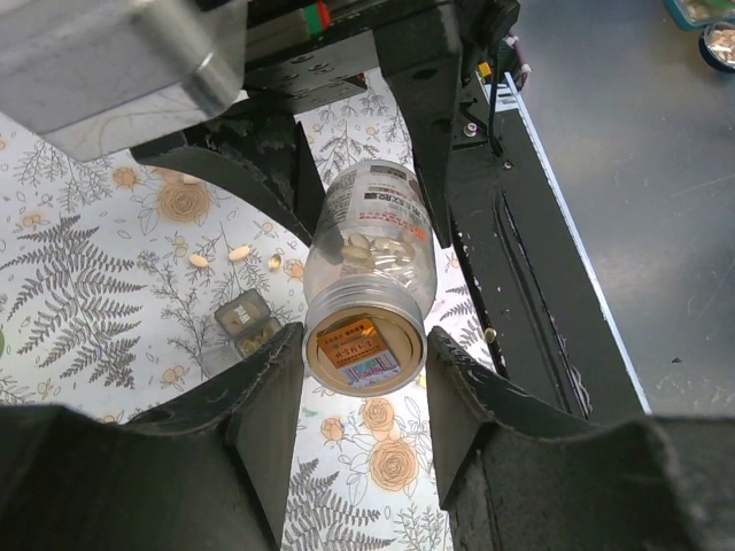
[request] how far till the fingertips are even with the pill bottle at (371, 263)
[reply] 1.9 cm from the fingertips.
